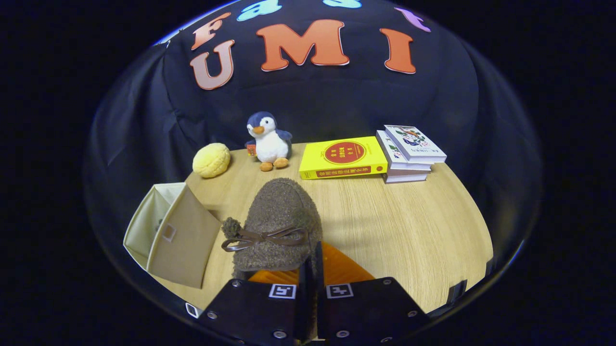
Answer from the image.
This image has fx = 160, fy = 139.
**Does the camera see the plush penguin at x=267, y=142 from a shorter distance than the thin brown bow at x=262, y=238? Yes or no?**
no

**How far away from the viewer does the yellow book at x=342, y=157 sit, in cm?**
~47.2 cm

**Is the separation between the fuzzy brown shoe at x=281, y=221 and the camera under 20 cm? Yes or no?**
yes

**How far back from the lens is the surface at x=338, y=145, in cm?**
~53.4 cm

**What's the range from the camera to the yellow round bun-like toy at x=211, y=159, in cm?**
~50.2 cm

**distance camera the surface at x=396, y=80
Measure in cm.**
~47.2 cm

